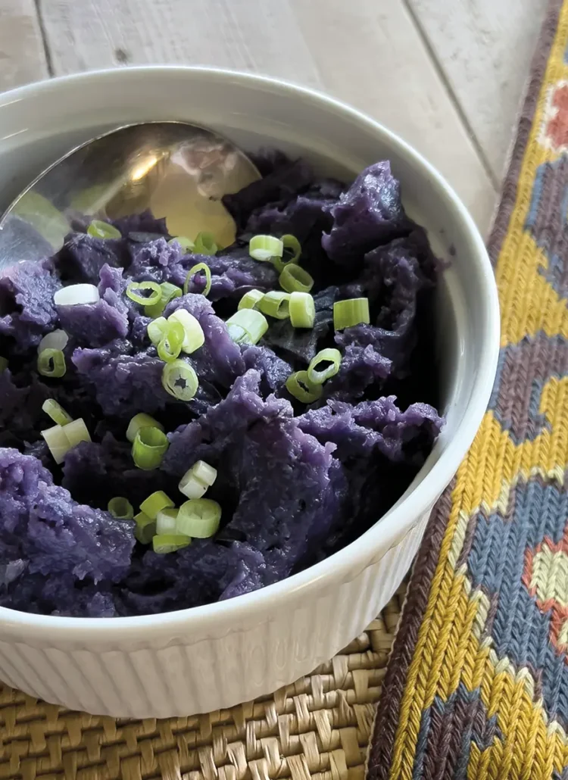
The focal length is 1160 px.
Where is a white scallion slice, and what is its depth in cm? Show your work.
Location: (188, 330)
Edge pixels: (179, 309), (198, 348)
Size in the image = sqrt((198 - 179)^2 + (348 - 309)^2) = 43 px
Real size ≈ 1.0 cm
Depth = focal length * real size / size in the image = 1160 * 1.0 / 43 = 27.0 cm
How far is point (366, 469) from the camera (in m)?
0.256
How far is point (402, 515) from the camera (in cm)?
23.4
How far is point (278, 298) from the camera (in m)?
0.282
